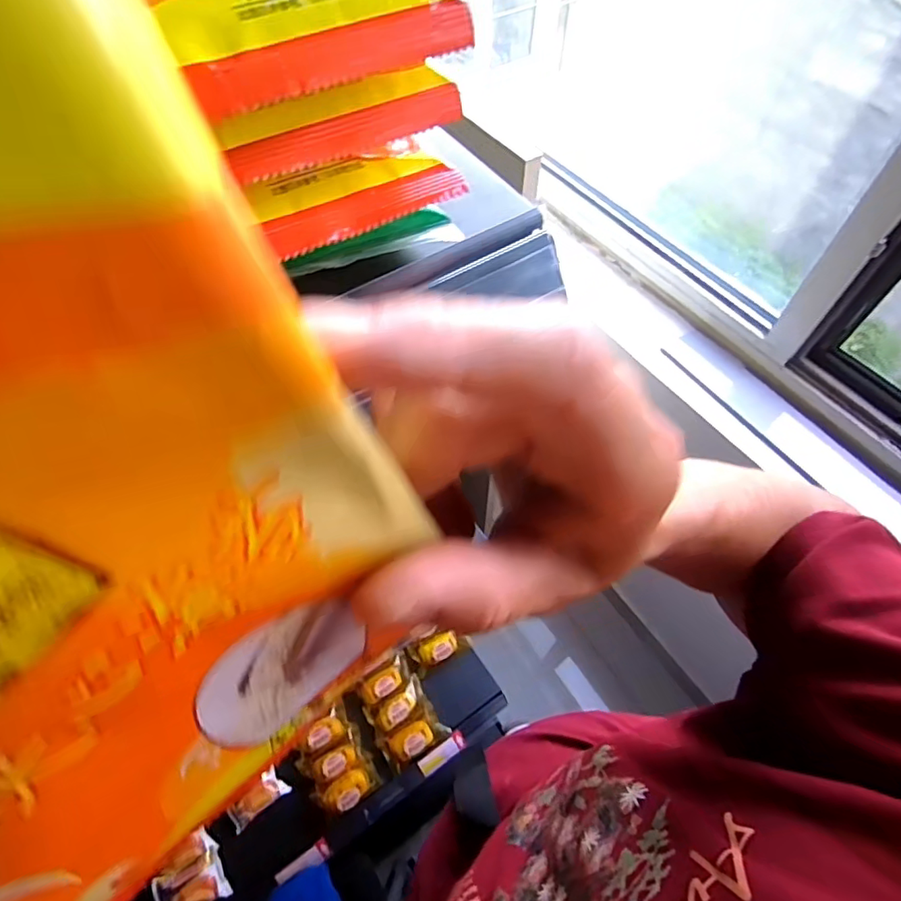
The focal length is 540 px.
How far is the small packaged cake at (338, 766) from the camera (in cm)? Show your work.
Endpoints: (311, 779), (359, 747)
True span ≈ 10.3 cm
Apparent span = √((359 - 311)² + (779 - 747)²) = 58 px
Depth = focal length × true span / apparent span = 540 × 10.3 / 58 = 95.9 cm
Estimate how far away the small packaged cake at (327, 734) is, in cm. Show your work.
Endpoints: (303, 750), (346, 723)
True span ≈ 9.4 cm
Apparent span = √((346 - 303)² + (750 - 723)²) = 51 px
Depth = focal length × true span / apparent span = 540 × 9.4 / 51 = 99.5 cm
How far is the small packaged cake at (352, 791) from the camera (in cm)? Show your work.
Endpoints: (321, 807), (375, 769)
True span ≈ 11.5 cm
Apparent span = √((375 - 321)² + (807 - 769)²) = 66 px
Depth = focal length × true span / apparent span = 540 × 11.5 / 66 = 94.1 cm
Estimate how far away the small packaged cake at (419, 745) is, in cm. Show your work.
Endpoints: (386, 758), (439, 722)
True span ≈ 11.9 cm
Apparent span = √((439 - 386)² + (758 - 722)²) = 64 px
Depth = focal length × true span / apparent span = 540 × 11.9 / 64 = 100.4 cm
